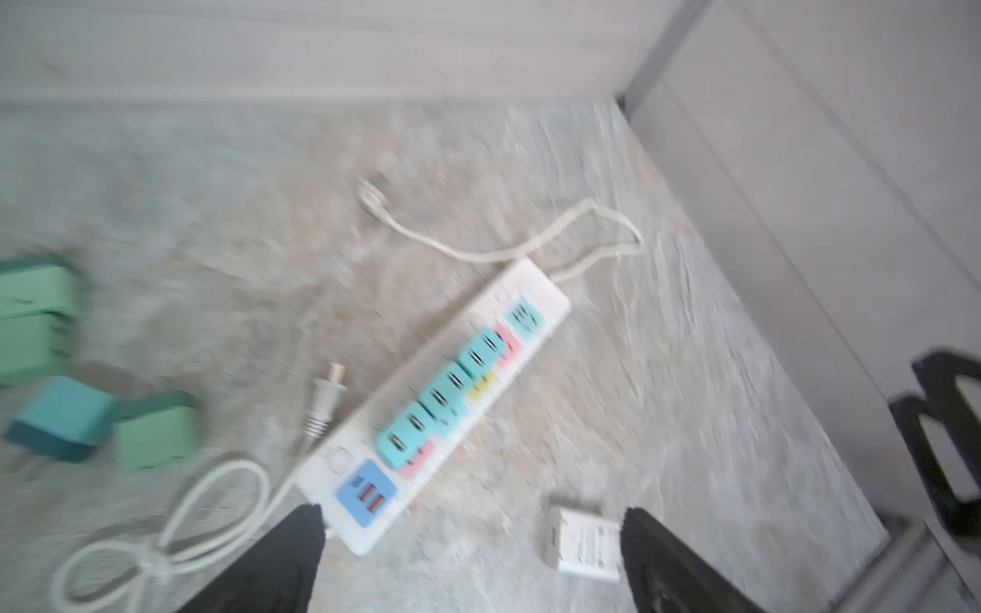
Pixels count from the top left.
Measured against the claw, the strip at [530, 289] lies right.
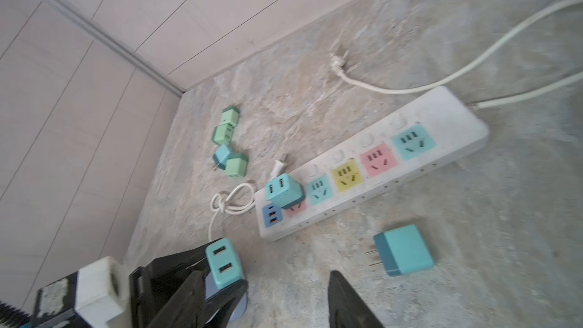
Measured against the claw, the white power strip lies right.
